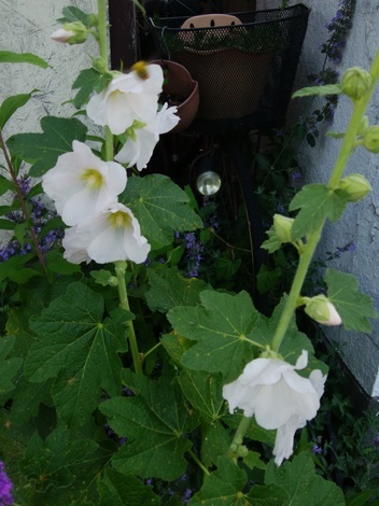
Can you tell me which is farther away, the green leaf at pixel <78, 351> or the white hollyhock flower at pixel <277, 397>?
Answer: the green leaf
